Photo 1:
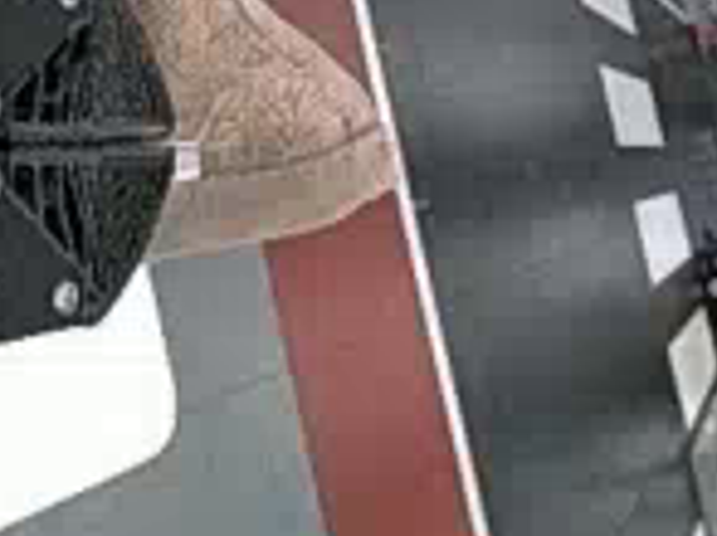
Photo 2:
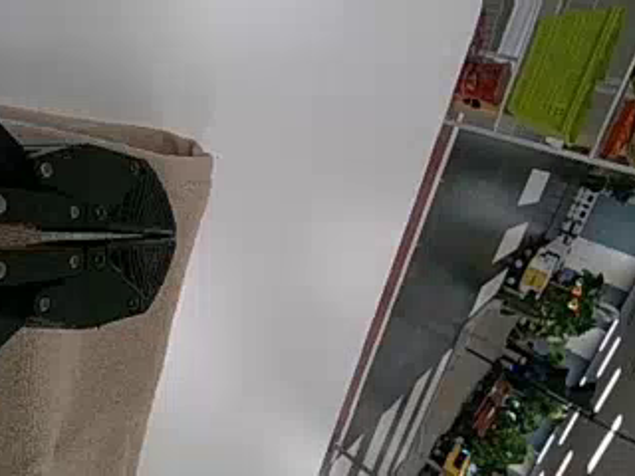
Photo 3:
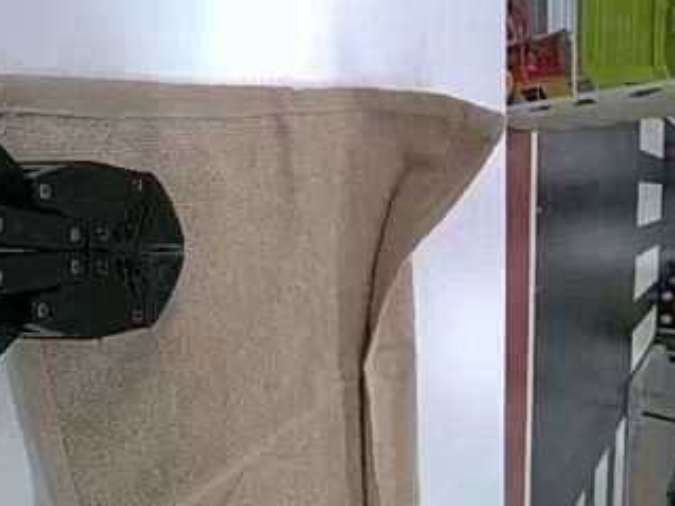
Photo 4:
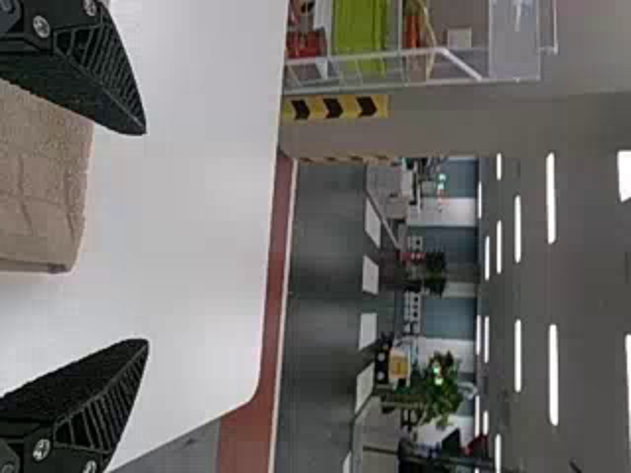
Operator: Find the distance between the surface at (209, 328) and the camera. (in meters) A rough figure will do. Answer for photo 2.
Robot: 0.4 m
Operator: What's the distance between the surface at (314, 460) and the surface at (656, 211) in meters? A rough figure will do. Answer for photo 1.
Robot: 5.3 m
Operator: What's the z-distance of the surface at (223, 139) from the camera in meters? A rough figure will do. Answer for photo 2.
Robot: 0.3 m
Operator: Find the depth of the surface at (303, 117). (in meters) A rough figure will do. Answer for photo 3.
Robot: 0.3 m
